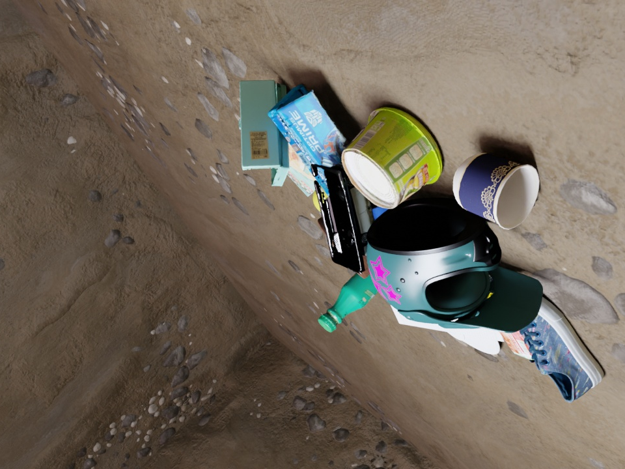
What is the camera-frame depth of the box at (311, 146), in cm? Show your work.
Opposite edges: (271, 108), (328, 194)
Real size across the view: about 18.2 cm
Size in the image = sqrt((328 - 271)^2 + (194 - 108)^2) = 103 px
Focal length: about 600 px
Distance from the camera = focal length * real size / size in the image = 600 * 18.2 / 103 = 106.0 cm
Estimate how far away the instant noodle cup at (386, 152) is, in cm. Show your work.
Opposite edges: (369, 115), (436, 181)
Real size across the view: about 14.6 cm
Size in the image = sqrt((436 - 369)^2 + (181 - 115)^2) = 94 px
Distance from the camera = focal length * real size / size in the image = 600 * 14.6 / 94 = 93.2 cm
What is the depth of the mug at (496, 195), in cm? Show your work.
Opposite edges: (457, 168), (533, 206)
Real size across the view: about 11.3 cm
Size in the image = sqrt((533 - 457)^2 + (206 - 168)^2) = 85 px
Distance from the camera = focal length * real size / size in the image = 600 * 11.3 / 85 = 79.8 cm
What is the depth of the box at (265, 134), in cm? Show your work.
Opposite edges: (268, 79), (271, 186)
Real size across the view: about 19.2 cm
Size in the image = sqrt((271 - 268)^2 + (186 - 79)^2) = 107 px
Distance from the camera = focal length * real size / size in the image = 600 * 19.2 / 107 = 107.7 cm
